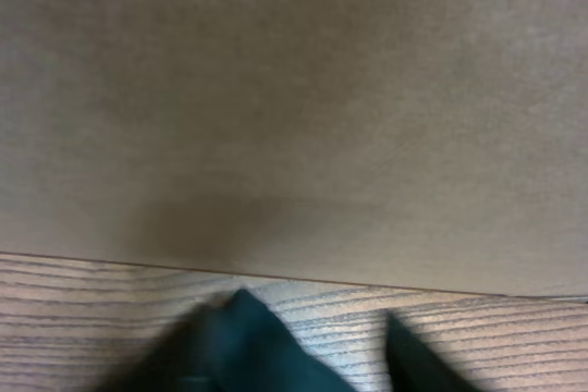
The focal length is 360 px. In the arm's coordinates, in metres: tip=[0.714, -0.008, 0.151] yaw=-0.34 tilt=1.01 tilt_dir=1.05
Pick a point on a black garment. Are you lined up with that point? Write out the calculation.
Black garment: at (231, 352)
Going straight down, the gripper lands at: (239, 360)
Gap right in the image: about -0.004 m
Gap up in the image: about 0.004 m
Image right, in the arm's axes = (cos(yaw), sin(yaw)) = (cos(-0.34), sin(-0.34)) = (0.943, -0.333)
Image up, in the arm's axes = (-sin(yaw), cos(yaw)) = (0.333, 0.943)
Move = gap right * image right + gap up * image up = -0.004 * (0.943, -0.333) + 0.004 * (0.333, 0.943) = (-0.002, 0.005) m
Goal = tip + move = (0.714, -0.008) + (-0.002, 0.005) = (0.712, -0.003) m
Distance to move = sqrt((-0.002)^2 + 0.005^2) = 0.005 m
Lined up (within 0.02 m)? 0.005 < 0.02, so yes
